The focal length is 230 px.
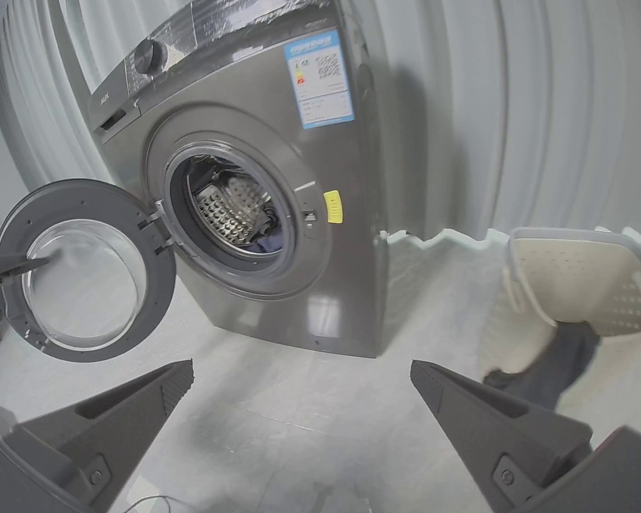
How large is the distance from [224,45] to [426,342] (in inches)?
31.79

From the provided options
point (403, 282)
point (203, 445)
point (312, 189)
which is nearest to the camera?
point (312, 189)

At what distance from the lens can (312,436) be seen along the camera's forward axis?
1.635 ft

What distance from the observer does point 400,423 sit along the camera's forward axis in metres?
0.488

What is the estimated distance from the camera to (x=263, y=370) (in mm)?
669

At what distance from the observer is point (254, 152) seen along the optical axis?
1.105 feet

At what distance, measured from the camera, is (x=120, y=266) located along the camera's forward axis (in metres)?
0.431

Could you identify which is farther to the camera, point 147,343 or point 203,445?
point 147,343

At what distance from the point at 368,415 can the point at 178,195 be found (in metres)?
0.704

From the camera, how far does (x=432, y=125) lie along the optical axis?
0.670 metres

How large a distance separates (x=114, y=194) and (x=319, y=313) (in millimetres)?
544

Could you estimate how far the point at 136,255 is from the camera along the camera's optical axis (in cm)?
45.6

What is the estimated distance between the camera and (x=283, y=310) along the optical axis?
58.3 centimetres

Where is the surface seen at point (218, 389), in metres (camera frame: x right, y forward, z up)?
(-0.307, 0.627, -0.417)

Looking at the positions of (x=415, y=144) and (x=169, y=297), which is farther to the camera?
(x=415, y=144)

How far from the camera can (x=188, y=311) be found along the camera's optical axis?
36.38 inches

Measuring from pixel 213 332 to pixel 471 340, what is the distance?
87.2cm

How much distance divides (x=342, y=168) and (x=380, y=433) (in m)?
0.582

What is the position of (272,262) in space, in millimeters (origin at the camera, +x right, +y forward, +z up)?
(-114, 548, -14)

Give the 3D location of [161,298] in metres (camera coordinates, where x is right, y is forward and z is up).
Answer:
(-0.415, 0.530, -0.115)

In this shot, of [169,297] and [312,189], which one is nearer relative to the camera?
[312,189]

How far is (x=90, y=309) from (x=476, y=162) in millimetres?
1263

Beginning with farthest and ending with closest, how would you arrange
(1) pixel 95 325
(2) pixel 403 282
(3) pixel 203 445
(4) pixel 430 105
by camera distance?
(2) pixel 403 282 → (4) pixel 430 105 → (3) pixel 203 445 → (1) pixel 95 325
